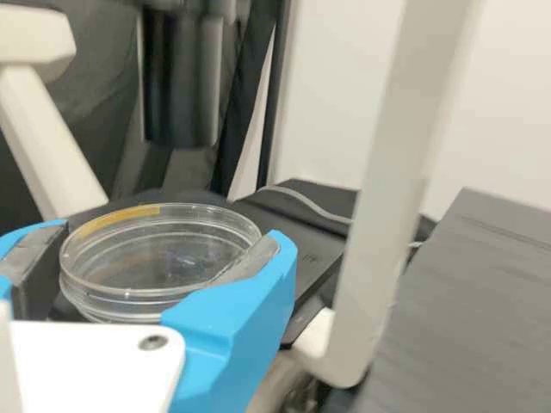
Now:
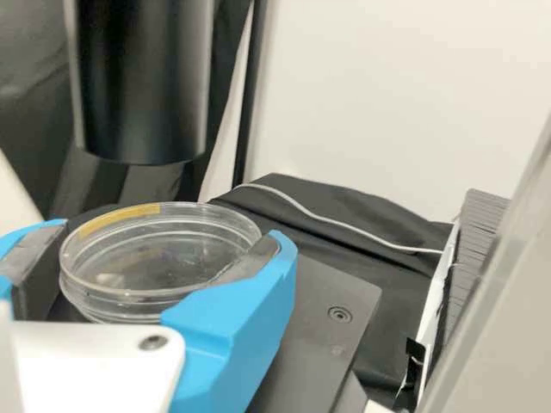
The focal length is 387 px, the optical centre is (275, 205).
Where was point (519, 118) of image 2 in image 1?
[515, 134]
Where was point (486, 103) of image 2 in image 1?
[484, 121]
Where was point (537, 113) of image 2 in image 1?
[532, 129]
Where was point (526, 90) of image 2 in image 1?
[520, 109]
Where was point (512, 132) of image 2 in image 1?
[509, 148]
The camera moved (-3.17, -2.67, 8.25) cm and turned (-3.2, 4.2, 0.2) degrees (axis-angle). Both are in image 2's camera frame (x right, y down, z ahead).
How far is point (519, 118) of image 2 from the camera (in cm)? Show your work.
Match in image 1: (515, 134)
Lens distortion: small
Corrected for the turn = (515, 134) rotated by (3.2, -4.2, -0.2) degrees = (480, 114)
Disparity in x = 480 − 519 = -39 px
Pixels from centre = 480 − 275 = 205 px
Depth = (focal length × move right − pixels from centre × move ahead) / disparity = (387 × (-3.17) − 205 × 8.25) / (-39) = (-1226.79 − 1691.25) / (-39) = -2918.04 / (-39) = 74.8 cm
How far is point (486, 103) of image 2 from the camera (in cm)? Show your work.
Match in image 1: (484, 121)
Lens distortion: small
Corrected for the turn = (484, 121) rotated by (3.2, -4.2, -0.2) degrees = (451, 101)
Disparity in x = 451 − 486 = -35 px
Pixels from centre = 451 − 275 = 176 px
Depth = (focal length × move right − pixels from centre × move ahead) / disparity = (387 × (-3.17) − 176 × 8.25) / (-35) = (-1226.79 − 1452) / (-35) = -2678.79 / (-35) = 76.5 cm
